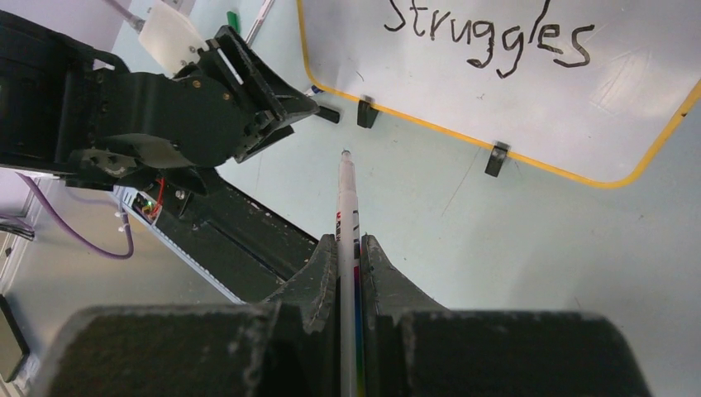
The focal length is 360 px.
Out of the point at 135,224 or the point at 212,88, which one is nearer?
the point at 212,88

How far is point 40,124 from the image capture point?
0.20 m

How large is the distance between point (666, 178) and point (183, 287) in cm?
58.0

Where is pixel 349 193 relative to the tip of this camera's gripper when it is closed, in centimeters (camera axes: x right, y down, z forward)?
(-0.1, -2.0, 0.8)

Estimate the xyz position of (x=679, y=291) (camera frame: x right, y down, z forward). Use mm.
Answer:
(273, 77, 295)

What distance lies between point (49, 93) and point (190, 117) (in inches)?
3.16

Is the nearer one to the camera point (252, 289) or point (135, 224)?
point (252, 289)

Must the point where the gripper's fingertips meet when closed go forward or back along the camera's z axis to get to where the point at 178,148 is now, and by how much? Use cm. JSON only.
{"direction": "forward", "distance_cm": 6.0}

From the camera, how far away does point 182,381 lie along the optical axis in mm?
31

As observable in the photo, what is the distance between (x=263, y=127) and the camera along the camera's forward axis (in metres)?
0.32

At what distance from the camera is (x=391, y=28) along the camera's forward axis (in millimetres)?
327

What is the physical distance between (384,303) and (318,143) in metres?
0.39

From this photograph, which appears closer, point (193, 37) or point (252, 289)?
point (193, 37)

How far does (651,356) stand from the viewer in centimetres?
29.8

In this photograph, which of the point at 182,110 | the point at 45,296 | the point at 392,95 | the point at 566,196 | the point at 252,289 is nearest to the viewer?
the point at 182,110

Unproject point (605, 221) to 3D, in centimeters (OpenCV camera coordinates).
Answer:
(22.9, 1.9, 32.0)

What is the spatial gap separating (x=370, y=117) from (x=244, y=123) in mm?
194

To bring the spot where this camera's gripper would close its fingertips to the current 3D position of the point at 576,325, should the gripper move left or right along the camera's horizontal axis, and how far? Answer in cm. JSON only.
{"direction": "right", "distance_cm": 2.2}

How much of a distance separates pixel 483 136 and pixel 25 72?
13.32 inches

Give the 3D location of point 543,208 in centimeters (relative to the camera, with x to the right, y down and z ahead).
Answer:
(18.3, 0.8, 34.1)

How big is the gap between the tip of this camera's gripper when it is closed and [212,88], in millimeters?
140

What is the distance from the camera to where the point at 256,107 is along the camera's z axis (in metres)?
0.32

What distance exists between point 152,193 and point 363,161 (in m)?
0.35

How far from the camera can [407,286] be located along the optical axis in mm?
89

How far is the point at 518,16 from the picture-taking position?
0.26m

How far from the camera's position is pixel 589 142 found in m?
0.29

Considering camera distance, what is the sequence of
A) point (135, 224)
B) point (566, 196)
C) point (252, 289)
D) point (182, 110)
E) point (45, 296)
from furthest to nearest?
point (45, 296), point (135, 224), point (252, 289), point (566, 196), point (182, 110)
